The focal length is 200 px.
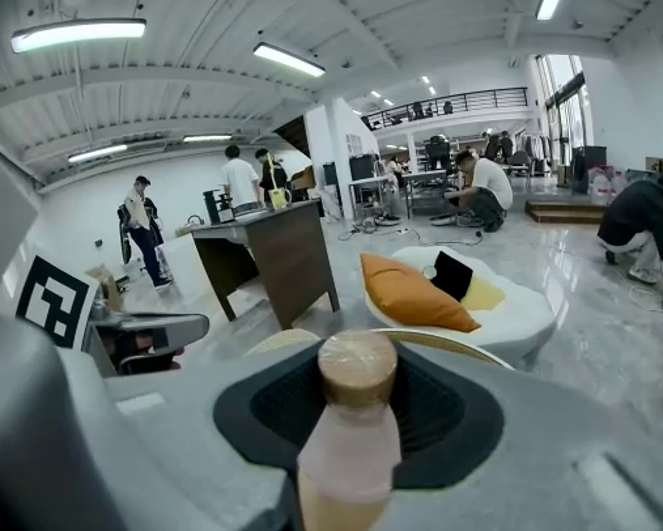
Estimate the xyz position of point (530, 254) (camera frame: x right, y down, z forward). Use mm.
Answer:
(1748, -54, 1233)

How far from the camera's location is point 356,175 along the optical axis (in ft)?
12.571

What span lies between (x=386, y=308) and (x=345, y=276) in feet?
4.032

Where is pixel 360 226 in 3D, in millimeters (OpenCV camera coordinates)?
(467, -635, 3175)

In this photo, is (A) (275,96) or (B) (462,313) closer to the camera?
(B) (462,313)

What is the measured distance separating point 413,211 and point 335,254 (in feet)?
6.192

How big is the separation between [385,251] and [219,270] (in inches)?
61.68

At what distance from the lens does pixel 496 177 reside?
163.9 centimetres

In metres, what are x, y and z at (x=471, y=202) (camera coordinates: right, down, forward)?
(1.637, -0.730, 1.888)

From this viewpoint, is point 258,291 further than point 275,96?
No

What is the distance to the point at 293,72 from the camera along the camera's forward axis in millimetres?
2384

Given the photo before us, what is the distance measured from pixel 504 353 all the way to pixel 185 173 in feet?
20.992

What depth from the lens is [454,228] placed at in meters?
2.223

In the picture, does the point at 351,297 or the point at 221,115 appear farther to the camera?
the point at 221,115

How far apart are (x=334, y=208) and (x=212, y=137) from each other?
10.761ft

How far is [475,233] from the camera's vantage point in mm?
1926

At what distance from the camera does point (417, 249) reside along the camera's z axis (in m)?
1.158

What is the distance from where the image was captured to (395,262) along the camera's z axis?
0.905 metres

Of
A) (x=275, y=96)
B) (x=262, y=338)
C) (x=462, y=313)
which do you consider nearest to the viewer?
(x=462, y=313)

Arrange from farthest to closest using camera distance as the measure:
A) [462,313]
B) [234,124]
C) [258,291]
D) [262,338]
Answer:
[234,124]
[258,291]
[262,338]
[462,313]

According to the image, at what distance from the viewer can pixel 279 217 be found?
882mm

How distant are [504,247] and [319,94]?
13.851 feet

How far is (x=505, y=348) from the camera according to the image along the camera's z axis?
474 millimetres
